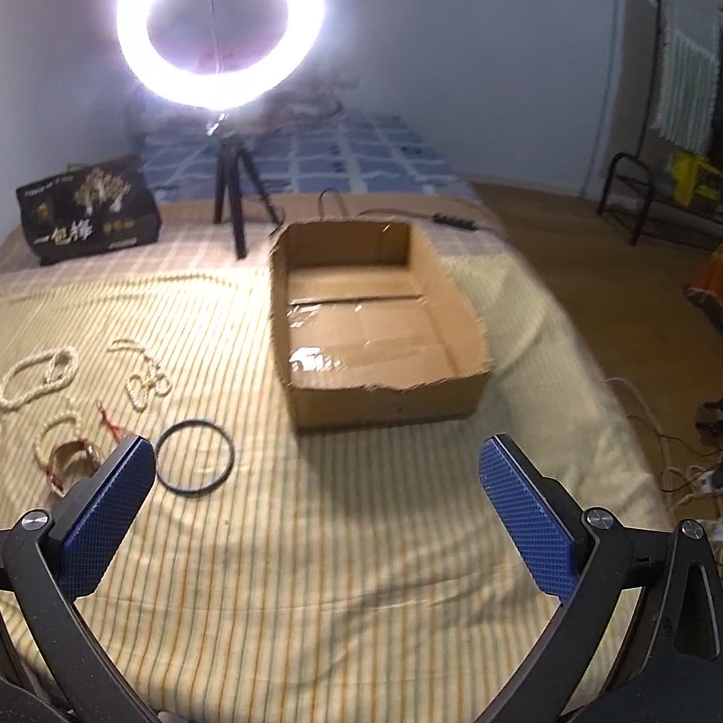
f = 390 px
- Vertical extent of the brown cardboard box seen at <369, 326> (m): 0.064
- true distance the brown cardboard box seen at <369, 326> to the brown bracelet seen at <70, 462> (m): 0.324
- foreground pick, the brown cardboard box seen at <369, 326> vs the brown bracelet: brown bracelet
